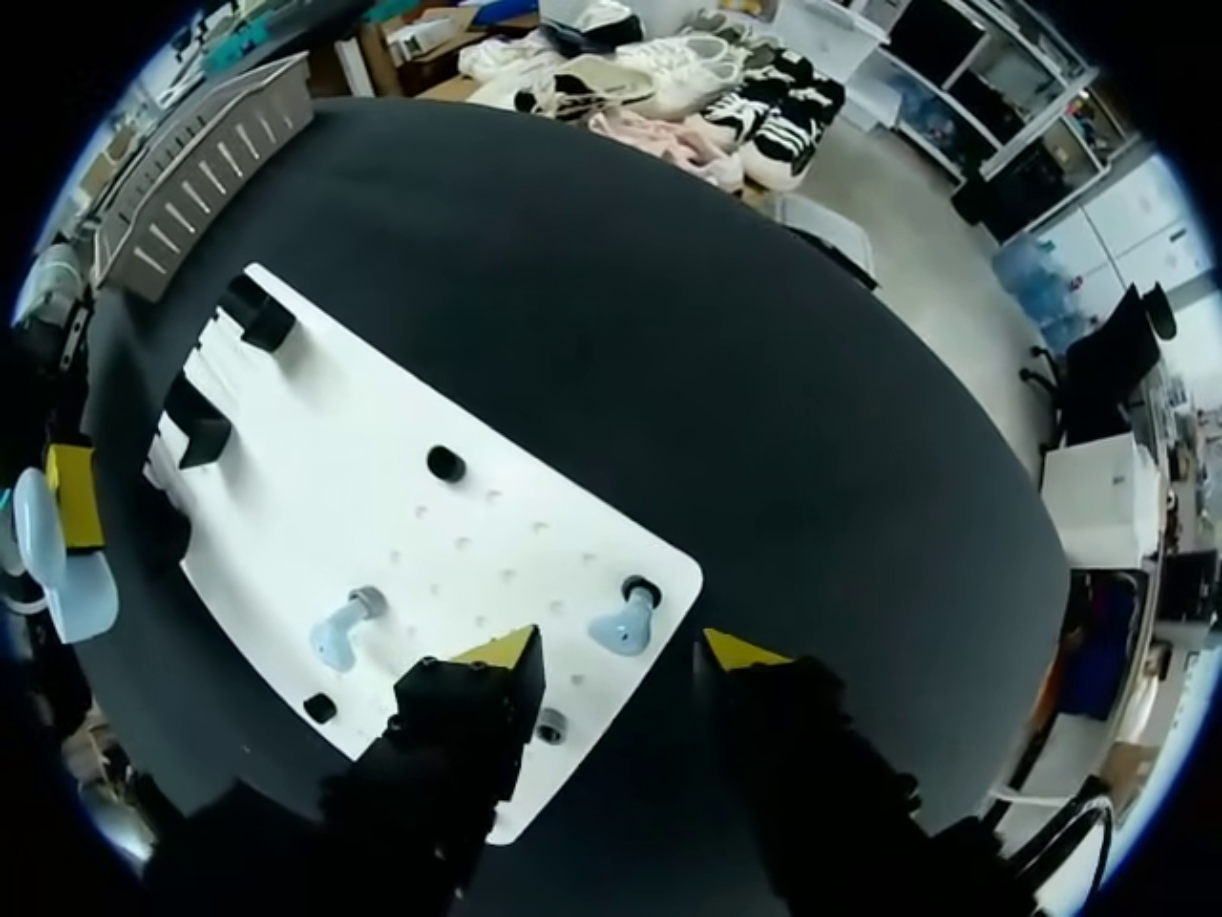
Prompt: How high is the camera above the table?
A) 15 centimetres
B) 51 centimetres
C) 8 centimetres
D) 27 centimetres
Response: A

